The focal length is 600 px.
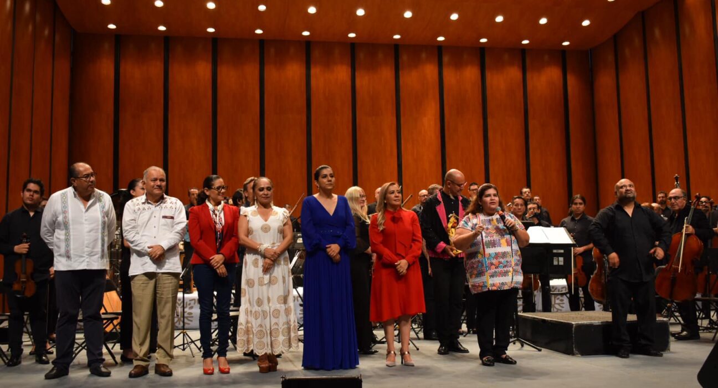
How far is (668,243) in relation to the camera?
17.0 ft

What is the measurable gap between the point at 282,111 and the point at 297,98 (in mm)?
384

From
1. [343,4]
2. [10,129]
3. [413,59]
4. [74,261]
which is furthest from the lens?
[413,59]

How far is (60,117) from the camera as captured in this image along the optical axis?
32.7ft

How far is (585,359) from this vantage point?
4.95 metres

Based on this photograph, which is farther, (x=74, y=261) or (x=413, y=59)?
(x=413, y=59)

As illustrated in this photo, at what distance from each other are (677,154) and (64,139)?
409 inches

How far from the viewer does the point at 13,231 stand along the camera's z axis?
510cm

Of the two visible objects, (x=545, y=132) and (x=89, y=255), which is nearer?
(x=89, y=255)

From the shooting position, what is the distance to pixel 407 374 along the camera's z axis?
171 inches

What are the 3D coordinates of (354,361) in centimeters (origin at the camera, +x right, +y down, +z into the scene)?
(-4, 127, 453)

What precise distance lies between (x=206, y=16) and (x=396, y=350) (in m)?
7.22

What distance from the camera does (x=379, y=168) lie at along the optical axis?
38.1ft

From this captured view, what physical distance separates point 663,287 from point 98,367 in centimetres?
500

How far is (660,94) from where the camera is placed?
1036cm

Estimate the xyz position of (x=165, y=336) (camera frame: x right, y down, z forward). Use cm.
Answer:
(-145, 106, 446)

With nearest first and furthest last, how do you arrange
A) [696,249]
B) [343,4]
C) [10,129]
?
[696,249]
[10,129]
[343,4]

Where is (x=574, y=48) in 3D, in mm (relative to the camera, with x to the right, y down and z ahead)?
(4464, -3009, 12328)

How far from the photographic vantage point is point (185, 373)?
4527mm

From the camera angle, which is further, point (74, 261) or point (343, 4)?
point (343, 4)

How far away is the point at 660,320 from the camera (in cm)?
520

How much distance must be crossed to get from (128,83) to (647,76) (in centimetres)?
944

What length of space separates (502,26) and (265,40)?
452cm
